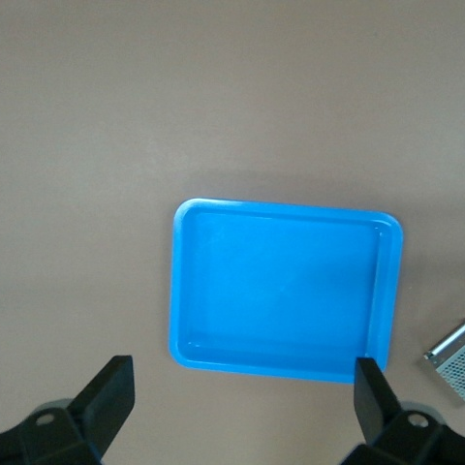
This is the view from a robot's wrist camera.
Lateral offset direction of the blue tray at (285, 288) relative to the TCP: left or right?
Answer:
Pretty sure it's right.
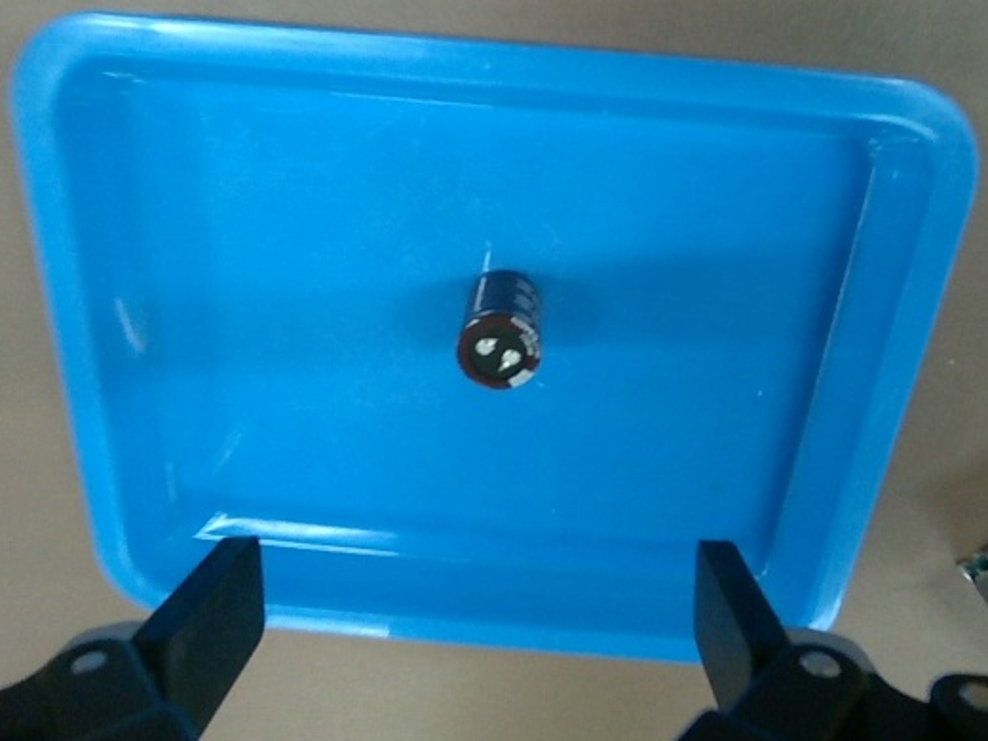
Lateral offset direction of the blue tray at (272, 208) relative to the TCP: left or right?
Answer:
Pretty sure it's left.
